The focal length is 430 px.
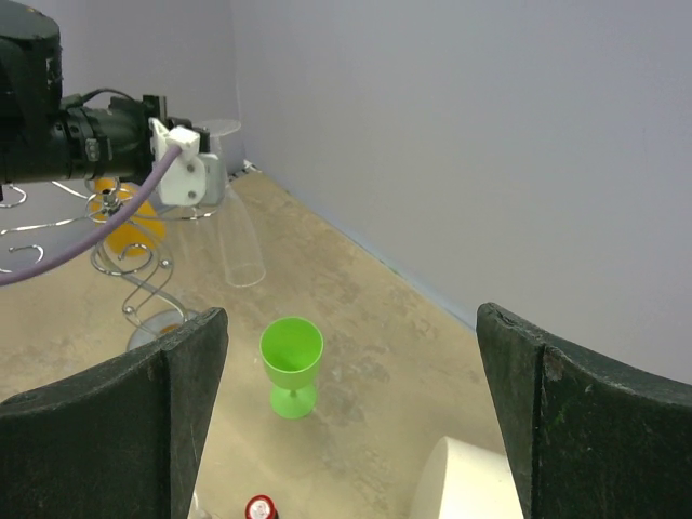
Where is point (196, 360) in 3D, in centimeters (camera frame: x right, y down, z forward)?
(-4.5, 2.7, 12.1)

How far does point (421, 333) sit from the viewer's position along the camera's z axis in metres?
0.79

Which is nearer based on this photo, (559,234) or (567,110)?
(567,110)

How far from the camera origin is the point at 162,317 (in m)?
0.73

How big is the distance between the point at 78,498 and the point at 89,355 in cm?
74.4

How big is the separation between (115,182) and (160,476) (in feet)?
1.44

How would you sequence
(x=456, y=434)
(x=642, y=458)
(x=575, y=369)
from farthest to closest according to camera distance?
(x=456, y=434), (x=575, y=369), (x=642, y=458)

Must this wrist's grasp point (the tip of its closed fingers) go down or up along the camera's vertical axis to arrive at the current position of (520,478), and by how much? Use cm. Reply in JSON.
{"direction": "down", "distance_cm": 4.2}

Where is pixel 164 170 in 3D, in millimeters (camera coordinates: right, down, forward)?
(-135, -68, 302)

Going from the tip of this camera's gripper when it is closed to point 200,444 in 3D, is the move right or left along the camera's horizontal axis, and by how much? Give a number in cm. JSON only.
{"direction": "left", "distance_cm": 4.4}

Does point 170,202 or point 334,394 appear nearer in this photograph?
point 170,202

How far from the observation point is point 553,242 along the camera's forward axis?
2.026 ft

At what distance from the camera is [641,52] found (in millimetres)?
442

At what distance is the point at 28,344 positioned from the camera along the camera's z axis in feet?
2.29

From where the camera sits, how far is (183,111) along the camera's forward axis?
892mm

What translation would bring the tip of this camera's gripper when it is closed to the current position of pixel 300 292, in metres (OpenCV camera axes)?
(-0.102, 0.037, 0.672)

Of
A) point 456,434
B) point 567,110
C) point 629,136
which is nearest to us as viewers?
point 629,136

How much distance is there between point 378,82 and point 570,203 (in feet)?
1.15

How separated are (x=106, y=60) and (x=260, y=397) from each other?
63.3 cm

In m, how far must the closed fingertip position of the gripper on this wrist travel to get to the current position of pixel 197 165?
0.23

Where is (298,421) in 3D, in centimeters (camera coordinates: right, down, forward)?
(-8.4, 24.2, 65.7)

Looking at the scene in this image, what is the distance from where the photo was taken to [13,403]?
7.2cm

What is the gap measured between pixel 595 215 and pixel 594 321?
176 millimetres

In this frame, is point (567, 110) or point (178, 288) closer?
point (567, 110)

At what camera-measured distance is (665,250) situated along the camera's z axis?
51.8 cm

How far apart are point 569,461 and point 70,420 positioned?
0.09 meters

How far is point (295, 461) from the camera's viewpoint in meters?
0.62
